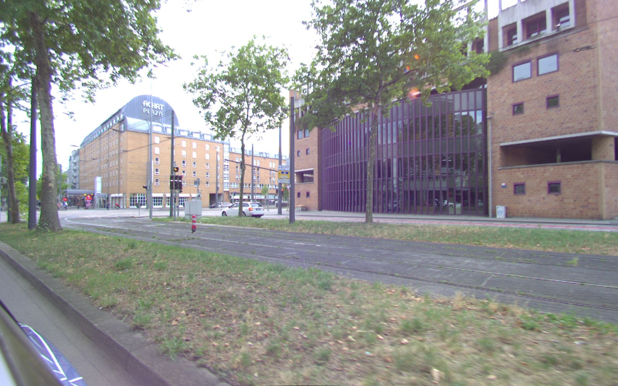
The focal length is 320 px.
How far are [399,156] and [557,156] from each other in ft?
45.9

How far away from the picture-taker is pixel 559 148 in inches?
1165

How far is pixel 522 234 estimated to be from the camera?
425 inches

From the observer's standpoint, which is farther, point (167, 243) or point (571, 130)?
point (571, 130)

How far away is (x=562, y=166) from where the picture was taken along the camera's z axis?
24561 mm

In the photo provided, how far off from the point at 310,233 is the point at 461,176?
23.8m

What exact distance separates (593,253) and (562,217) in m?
20.6

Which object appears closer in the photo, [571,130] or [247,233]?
[247,233]

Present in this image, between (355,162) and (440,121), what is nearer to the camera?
(440,121)

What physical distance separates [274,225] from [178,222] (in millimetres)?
10980

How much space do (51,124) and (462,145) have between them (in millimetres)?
30390

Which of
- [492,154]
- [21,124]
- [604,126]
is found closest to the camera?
[21,124]

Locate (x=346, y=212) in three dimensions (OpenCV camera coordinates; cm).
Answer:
(512, 247, 3911)

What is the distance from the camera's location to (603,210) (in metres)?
22.6

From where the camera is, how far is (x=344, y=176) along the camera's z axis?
1563 inches

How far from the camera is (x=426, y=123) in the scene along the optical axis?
116 ft

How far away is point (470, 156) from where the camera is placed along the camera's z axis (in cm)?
3503

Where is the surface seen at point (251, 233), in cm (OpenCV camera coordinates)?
(-250, 190, 1522)

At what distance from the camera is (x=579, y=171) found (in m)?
23.8

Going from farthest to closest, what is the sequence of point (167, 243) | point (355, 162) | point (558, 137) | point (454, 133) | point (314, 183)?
point (314, 183), point (355, 162), point (454, 133), point (558, 137), point (167, 243)

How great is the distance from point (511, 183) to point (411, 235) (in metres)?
20.4

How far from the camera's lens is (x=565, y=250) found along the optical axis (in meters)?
8.86

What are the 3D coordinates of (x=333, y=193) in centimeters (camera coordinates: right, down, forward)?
(384, 15, 4241)
